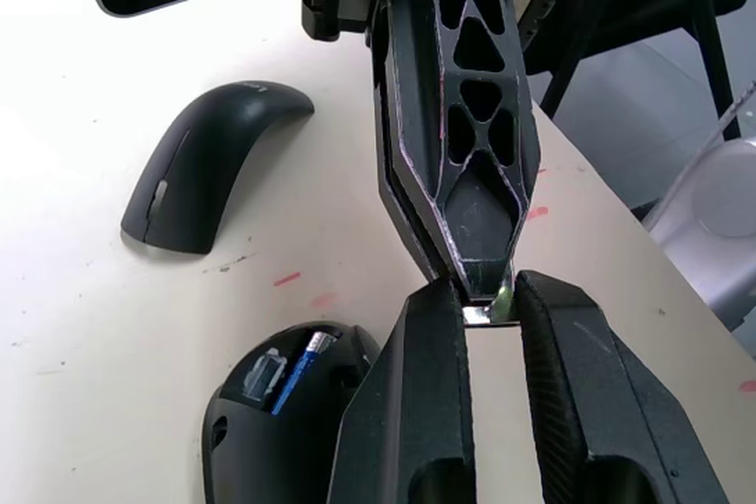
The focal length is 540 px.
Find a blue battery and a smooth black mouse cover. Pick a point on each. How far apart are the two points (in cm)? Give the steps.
Blue battery: pixel (297, 371), depth ≈ 17.0 cm
Smooth black mouse cover: pixel (201, 165), depth ≈ 24.4 cm
Offset across the image ≈ 9.8 cm
Depth offset = 24.4 - 17.0 = 7.4 cm
Distance = √(offset across the image² + depth offset²) = √(9.8² + 7.4²) = 12.3 cm
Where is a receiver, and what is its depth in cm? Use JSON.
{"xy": [484, 311], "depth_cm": 9.9}
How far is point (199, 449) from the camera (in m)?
0.18
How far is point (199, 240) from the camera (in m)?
0.24
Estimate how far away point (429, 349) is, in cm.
7.3
